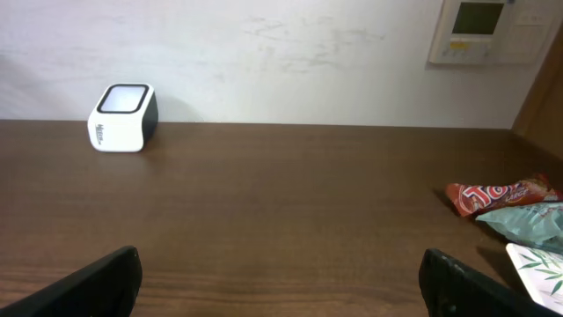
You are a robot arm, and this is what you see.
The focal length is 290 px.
How much is the distance from the point at (80, 68) to the point at (40, 211), in millimeters? A rough figure will do. Answer in a sentence.
Between the point at (80, 68) and the point at (40, 211), the distance is 337 mm.
Taking the point at (40, 211) as the closer one, how much farther is the point at (80, 68), in millimeters? A rough figure will do. Answer in a sentence.
The point at (80, 68) is more remote from the camera than the point at (40, 211) by 208 mm.
Find the distance between the point at (464, 114) and the camera. I need it in millimeters. A rough figure will do. Answer in a sentence.
The camera is separated from the point at (464, 114) by 642 mm.
